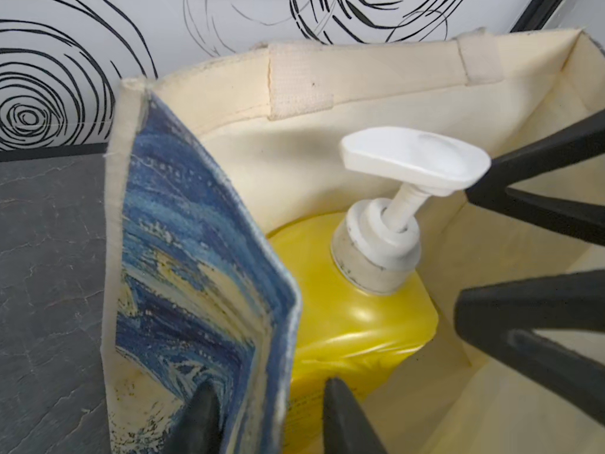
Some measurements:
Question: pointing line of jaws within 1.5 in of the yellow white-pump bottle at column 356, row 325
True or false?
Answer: false

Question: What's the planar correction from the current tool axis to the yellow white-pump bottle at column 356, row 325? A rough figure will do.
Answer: It's 4 cm to the right and 4 cm down.

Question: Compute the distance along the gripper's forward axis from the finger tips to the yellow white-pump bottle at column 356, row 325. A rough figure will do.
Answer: 6 cm from the fingertips.

